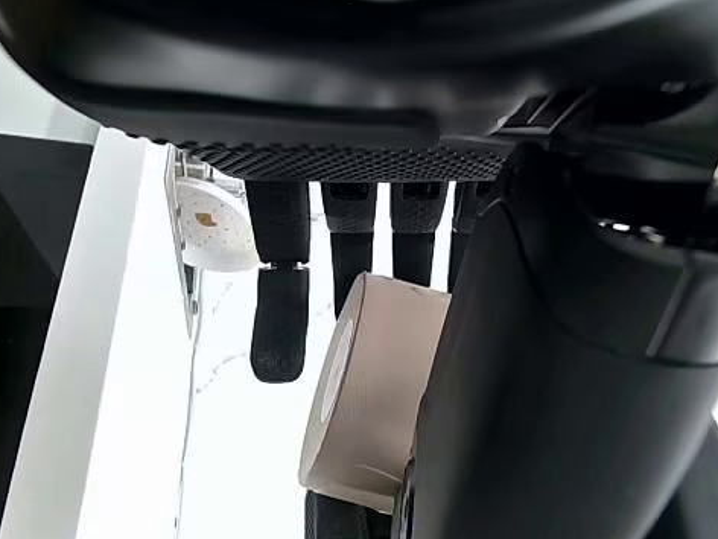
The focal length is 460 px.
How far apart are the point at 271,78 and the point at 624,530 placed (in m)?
0.09

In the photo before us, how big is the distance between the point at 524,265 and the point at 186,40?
5.4 cm

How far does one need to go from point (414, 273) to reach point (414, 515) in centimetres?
9.1

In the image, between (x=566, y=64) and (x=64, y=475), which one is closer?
(x=566, y=64)

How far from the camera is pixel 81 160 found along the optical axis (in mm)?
422

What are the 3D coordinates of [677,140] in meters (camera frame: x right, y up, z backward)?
(0.043, 0.017, -0.060)

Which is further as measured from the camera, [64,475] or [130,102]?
[64,475]

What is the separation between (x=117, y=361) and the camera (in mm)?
356

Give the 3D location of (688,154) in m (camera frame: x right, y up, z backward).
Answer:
(0.045, 0.016, -0.061)

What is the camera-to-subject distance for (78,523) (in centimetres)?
29.0

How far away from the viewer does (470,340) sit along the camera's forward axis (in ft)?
0.26

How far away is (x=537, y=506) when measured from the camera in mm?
77

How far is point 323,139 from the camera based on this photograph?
6.8cm

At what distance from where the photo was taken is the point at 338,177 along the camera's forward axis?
0.352 feet

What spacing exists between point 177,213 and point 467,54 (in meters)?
0.58

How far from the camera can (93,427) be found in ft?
1.03

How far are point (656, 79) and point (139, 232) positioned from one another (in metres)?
0.42

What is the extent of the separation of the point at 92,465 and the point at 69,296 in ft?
0.39

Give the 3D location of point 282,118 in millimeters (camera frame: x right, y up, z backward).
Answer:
(-10, 21, -64)

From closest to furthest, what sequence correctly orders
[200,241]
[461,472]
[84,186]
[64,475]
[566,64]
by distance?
[566,64] < [461,472] < [64,475] < [84,186] < [200,241]

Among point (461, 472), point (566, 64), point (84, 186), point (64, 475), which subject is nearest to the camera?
point (566, 64)

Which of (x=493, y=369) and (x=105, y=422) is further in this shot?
(x=105, y=422)

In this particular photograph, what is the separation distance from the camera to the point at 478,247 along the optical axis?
7.7 centimetres
